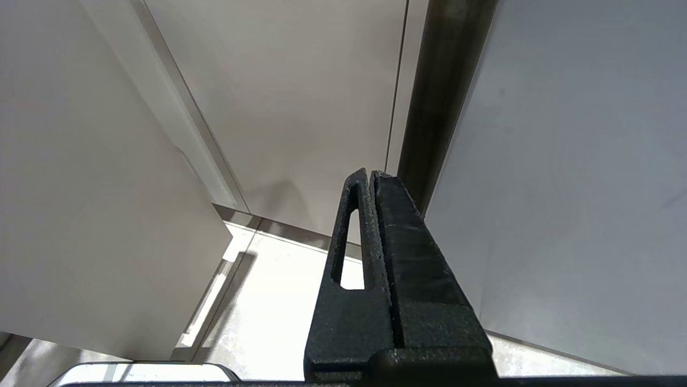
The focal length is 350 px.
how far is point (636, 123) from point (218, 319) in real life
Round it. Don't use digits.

Eighty-six centimetres.

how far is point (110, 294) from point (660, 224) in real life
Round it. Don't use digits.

Sixty-nine centimetres.

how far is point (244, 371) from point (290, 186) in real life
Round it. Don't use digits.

Forty-four centimetres.

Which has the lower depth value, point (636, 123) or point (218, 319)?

Point (636, 123).

